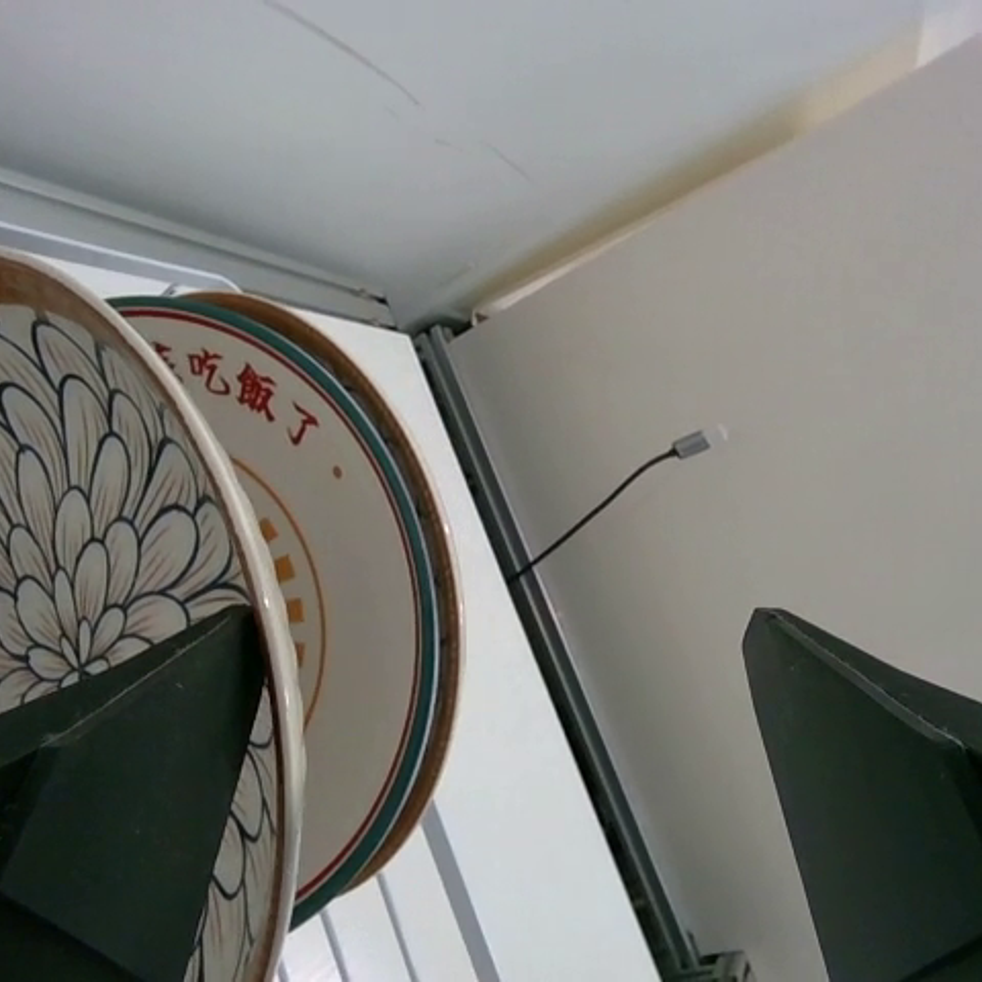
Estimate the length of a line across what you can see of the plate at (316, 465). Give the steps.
True size ~ 15.1 cm
Edge pixels: (237, 313), (390, 831)
Size in the image = sqrt((390 - 237)**2 + (831 - 313)**2) = 540 px
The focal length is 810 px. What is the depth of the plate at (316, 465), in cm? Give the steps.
Depth = focal length * true size / size in the image = 810 * 15.1 / 540 = 22.6 cm
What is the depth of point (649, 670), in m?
0.88
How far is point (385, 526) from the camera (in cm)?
22.1
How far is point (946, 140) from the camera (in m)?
0.71
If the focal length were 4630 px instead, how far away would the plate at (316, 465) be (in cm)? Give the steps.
Depth = focal length * true size / size in the image = 4630 * 15.1 / 540 = 129.5 cm
